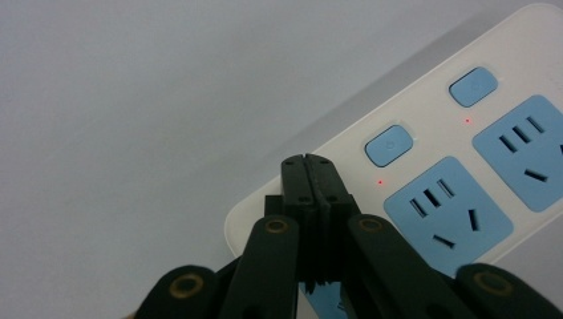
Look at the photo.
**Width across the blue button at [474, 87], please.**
1.2 cm

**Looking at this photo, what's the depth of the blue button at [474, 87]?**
11.5 cm

